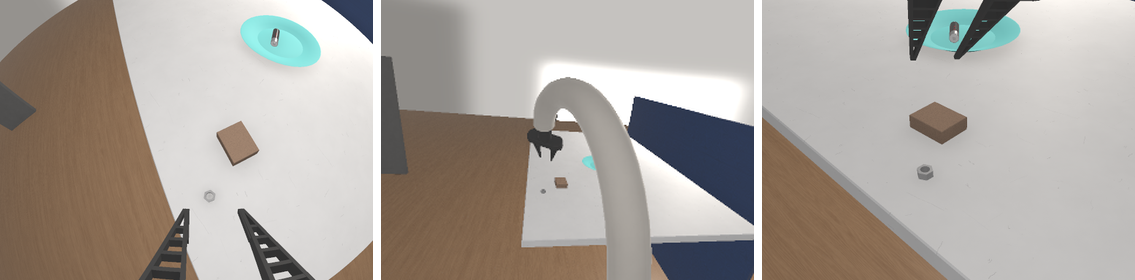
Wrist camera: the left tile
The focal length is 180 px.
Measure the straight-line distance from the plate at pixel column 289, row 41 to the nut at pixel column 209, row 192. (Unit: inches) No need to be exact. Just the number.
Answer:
19
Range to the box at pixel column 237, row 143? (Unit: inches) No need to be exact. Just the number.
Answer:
13
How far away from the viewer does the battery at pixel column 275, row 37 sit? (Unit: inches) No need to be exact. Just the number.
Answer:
16
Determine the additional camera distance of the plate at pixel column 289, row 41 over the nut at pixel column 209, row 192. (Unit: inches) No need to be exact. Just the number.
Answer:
5
